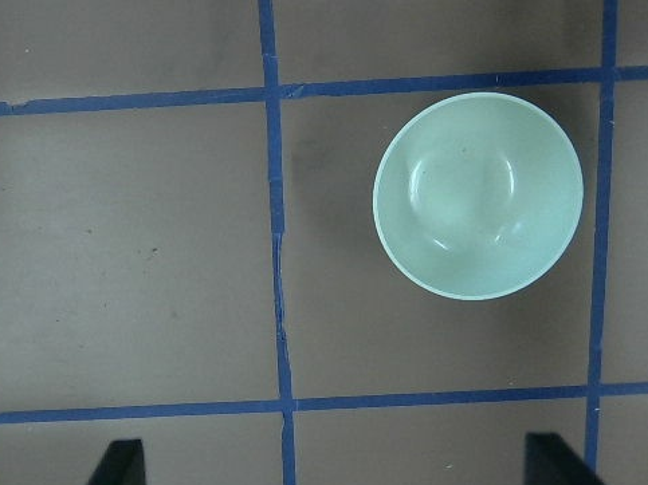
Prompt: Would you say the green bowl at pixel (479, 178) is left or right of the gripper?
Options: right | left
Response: right

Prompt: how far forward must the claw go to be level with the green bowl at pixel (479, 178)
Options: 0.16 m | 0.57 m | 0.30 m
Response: 0.30 m

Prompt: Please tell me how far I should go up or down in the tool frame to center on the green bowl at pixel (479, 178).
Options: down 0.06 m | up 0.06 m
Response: up 0.06 m

